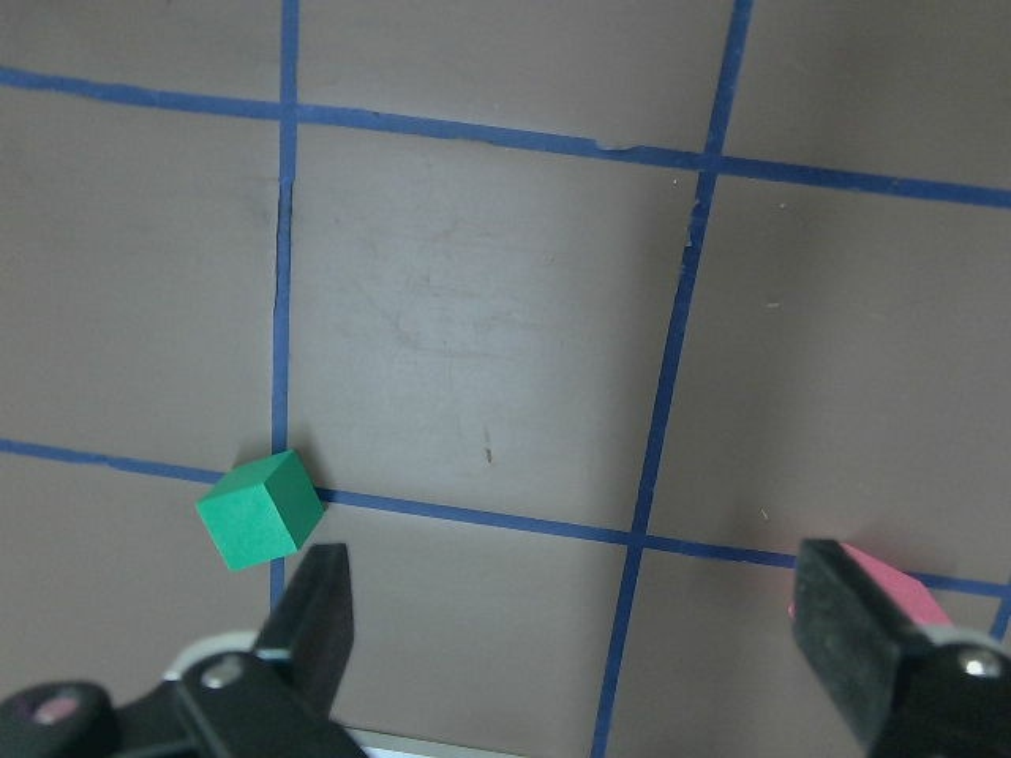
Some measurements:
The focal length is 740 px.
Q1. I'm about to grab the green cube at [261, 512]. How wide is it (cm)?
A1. 6.6 cm.

